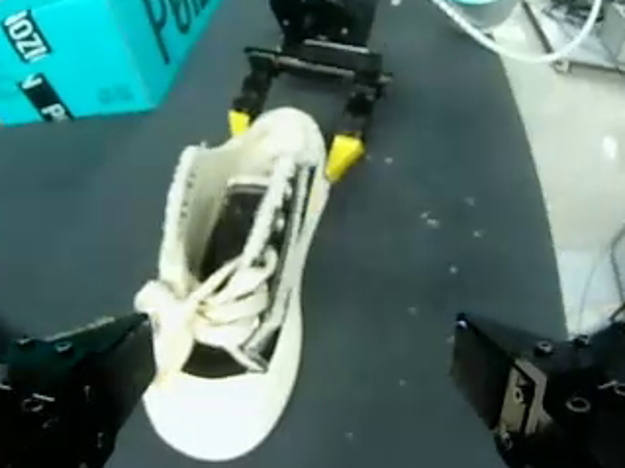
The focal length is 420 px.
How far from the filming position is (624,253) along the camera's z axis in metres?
0.84

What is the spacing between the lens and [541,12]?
1.68 m

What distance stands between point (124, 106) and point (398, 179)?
31.2 cm

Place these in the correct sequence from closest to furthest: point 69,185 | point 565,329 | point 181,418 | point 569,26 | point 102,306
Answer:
point 181,418 → point 565,329 → point 102,306 → point 69,185 → point 569,26

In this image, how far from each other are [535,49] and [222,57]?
1.76m

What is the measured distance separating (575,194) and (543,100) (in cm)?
48.2

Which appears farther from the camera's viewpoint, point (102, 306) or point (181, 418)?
point (102, 306)

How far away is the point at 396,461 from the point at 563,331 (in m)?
0.15

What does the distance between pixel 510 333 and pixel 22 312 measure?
37.0 cm

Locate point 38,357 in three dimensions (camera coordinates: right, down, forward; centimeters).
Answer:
(-5.4, 2.7, 6.8)

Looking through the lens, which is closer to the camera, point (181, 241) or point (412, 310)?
point (181, 241)

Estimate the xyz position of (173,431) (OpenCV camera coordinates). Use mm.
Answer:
(-79, 118, 214)

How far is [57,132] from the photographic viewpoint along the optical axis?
0.43 m

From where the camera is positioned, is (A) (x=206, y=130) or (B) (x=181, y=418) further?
(A) (x=206, y=130)

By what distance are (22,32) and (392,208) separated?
424 millimetres

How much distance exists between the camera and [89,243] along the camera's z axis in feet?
1.10

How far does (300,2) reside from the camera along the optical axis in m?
0.28

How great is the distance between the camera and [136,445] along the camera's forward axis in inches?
9.49

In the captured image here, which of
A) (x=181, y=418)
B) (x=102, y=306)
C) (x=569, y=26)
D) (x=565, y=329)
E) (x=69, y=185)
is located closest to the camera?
(x=181, y=418)

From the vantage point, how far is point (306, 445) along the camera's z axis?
239mm

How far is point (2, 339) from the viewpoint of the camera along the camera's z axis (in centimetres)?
28.5

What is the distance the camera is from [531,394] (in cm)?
7.3

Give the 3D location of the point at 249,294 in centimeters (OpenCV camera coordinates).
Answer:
(-3.2, 3.2, 21.3)
